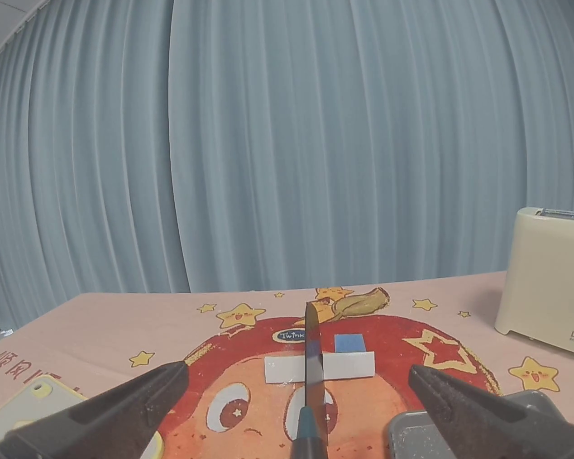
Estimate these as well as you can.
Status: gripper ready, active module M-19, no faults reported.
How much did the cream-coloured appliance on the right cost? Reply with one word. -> Unknown.
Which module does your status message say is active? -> The active module is M-19.
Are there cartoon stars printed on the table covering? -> Yes, the table covering has smiling yellow stars printed on it.
Depth to the surface at (x=369, y=168), please. Use centimeters. -> 87.9
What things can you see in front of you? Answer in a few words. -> Curtain, patterned tablecloth, knife, blue and white blocks, cream appliance, grey tray-like item, yellowish board, tan object.
